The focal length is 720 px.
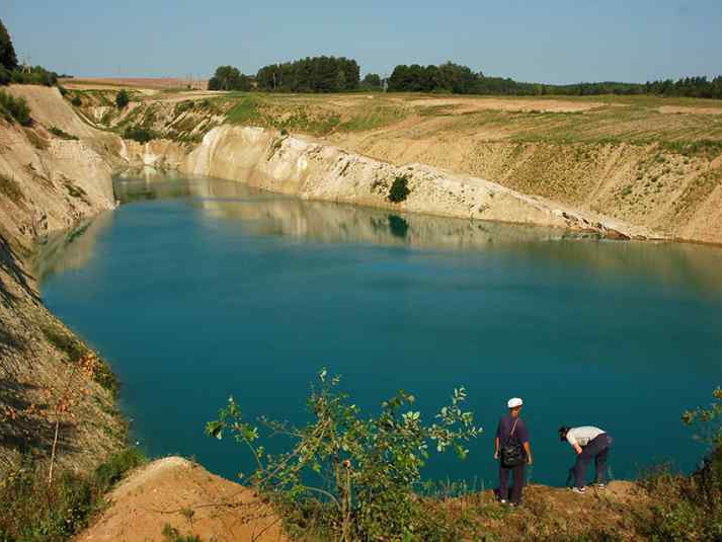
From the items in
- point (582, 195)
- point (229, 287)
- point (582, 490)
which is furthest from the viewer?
point (582, 195)

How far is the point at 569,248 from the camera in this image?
153ft

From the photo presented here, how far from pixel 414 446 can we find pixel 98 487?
535 centimetres

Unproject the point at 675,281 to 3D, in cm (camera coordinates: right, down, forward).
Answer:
(1616, 52, 3719)

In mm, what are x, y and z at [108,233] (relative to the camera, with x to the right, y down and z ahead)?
(-17087, -2540, 49027)

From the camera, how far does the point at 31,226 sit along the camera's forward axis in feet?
144

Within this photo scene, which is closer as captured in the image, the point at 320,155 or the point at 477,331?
the point at 477,331

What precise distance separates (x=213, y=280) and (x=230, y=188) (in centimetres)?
4414

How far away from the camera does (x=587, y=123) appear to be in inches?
2708

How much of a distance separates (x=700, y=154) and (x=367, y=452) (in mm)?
50002

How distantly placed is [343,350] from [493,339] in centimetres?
584

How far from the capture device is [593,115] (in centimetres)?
7224

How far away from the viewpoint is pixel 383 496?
9.73 metres

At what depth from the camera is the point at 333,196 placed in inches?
2753

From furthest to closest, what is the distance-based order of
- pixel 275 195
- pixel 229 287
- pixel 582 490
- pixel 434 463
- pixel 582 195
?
pixel 275 195 → pixel 582 195 → pixel 229 287 → pixel 434 463 → pixel 582 490

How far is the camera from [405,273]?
39.3 metres

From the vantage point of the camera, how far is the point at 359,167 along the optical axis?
69687 millimetres

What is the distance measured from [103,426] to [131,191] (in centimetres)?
5865

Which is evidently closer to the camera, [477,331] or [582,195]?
[477,331]

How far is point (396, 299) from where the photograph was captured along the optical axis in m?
33.3

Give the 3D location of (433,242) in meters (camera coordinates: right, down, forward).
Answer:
(4.95, -1.92, 49.14)

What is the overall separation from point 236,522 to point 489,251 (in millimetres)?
36845

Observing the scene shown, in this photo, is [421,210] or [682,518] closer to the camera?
[682,518]
